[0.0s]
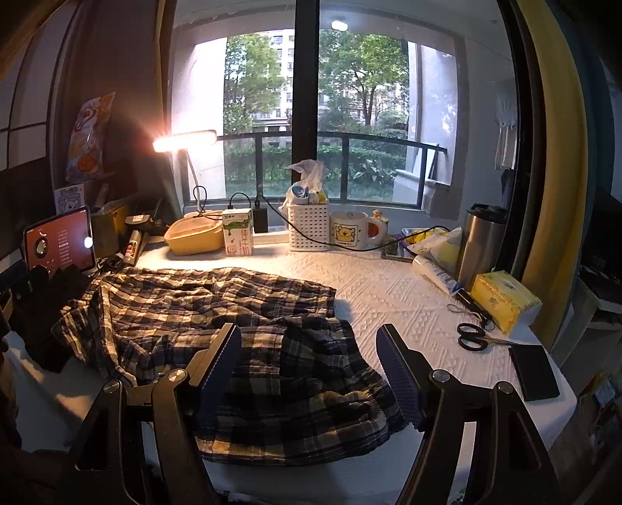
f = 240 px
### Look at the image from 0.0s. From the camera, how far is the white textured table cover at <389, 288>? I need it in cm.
42.6 cm

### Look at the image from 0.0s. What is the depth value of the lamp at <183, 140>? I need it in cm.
44.0 cm

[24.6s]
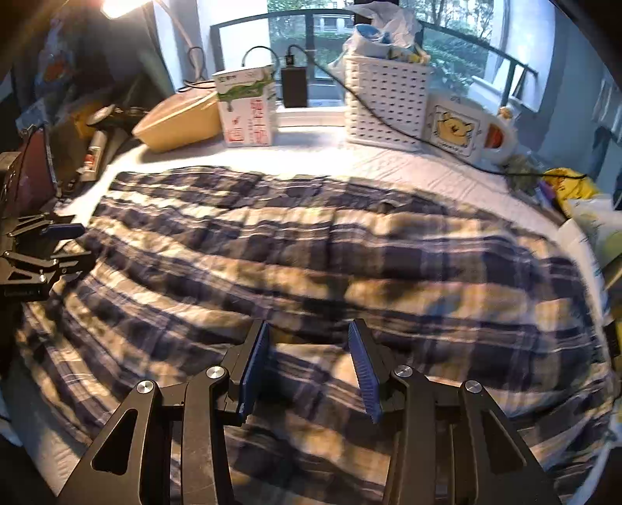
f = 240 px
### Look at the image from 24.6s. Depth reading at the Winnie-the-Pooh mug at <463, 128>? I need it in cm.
20.5 cm

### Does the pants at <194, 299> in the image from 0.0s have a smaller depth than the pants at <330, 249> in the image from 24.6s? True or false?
False

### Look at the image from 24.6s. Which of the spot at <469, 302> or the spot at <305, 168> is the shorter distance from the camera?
The spot at <469, 302>

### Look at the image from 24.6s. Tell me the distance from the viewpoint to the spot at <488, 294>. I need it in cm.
7.5 cm

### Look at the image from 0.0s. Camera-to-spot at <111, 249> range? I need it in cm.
50.2 cm

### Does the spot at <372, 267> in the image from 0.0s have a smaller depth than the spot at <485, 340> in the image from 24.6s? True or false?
False

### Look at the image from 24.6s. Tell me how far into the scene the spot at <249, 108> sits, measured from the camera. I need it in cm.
23.3 cm

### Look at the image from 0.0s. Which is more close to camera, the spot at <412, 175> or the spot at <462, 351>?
The spot at <462, 351>

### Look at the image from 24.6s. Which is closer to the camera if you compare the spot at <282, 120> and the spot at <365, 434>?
The spot at <365, 434>

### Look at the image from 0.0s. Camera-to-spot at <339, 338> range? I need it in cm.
23.7 cm

